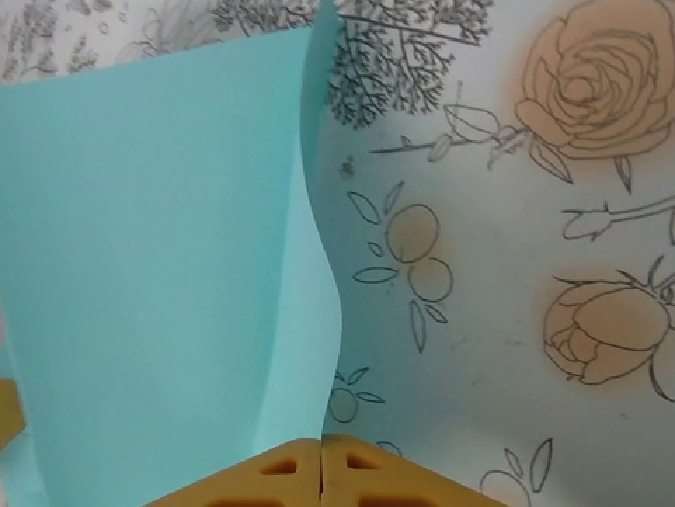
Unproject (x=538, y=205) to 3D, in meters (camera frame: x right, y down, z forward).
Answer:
(0.034, -0.008, 0.096)

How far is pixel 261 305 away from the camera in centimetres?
11.3

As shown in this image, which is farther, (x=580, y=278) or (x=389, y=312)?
(x=389, y=312)

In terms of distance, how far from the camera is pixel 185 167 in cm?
11.6

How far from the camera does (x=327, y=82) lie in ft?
0.411

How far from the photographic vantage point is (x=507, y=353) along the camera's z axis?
3.92 inches

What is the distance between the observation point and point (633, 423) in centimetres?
8.7

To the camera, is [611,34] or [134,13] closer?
[611,34]

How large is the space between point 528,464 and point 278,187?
0.230 feet

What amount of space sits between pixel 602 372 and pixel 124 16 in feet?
0.584

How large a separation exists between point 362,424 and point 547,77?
0.078 m

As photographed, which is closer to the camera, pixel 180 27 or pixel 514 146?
pixel 514 146

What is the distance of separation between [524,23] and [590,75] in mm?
16

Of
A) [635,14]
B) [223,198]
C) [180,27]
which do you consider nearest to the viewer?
[635,14]

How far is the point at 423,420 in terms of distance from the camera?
0.363 feet

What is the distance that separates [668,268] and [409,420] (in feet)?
0.182

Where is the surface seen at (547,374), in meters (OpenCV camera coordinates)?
(0.036, 0.021, 0.095)

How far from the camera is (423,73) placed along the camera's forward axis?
0.110 meters

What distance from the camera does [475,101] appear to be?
0.103 metres

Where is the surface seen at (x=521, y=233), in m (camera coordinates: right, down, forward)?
(0.032, -0.003, 0.098)

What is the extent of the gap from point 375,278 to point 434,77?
0.042m

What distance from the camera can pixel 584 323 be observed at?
91 millimetres

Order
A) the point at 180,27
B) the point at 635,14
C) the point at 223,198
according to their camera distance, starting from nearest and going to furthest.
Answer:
the point at 635,14 < the point at 223,198 < the point at 180,27
